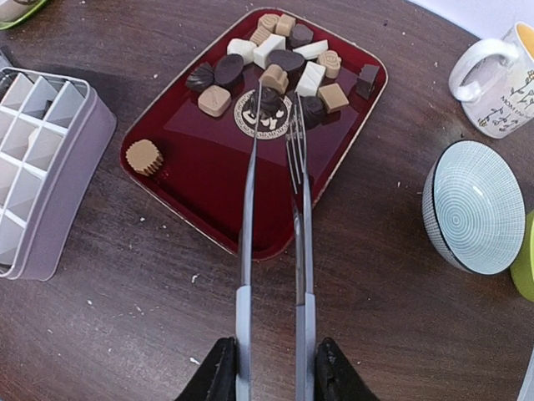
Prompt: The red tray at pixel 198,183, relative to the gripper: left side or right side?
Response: Left.

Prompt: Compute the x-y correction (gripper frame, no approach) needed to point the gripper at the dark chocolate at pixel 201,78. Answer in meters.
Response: To line the gripper up with the dark chocolate at pixel 201,78 in its own frame, it should move 0.065 meters left and 0.091 meters up.

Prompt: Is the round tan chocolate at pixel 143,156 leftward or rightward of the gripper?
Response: Hmm, left.

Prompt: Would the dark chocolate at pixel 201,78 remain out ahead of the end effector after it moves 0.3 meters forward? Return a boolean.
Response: false

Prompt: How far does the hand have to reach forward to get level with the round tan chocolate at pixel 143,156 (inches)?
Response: 5.8 inches forward.

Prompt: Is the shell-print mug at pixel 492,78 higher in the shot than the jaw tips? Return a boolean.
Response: True.

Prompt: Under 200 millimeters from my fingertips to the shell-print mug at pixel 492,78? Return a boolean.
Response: false

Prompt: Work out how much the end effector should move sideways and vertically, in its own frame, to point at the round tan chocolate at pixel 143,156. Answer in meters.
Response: It's 0.107 meters left and 0.032 meters up in the gripper's frame.

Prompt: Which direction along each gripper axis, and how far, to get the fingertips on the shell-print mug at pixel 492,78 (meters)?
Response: The fingertips will meet the shell-print mug at pixel 492,78 after a gripper-frame move of 0.226 meters right, 0.115 meters up and 0.180 meters forward.

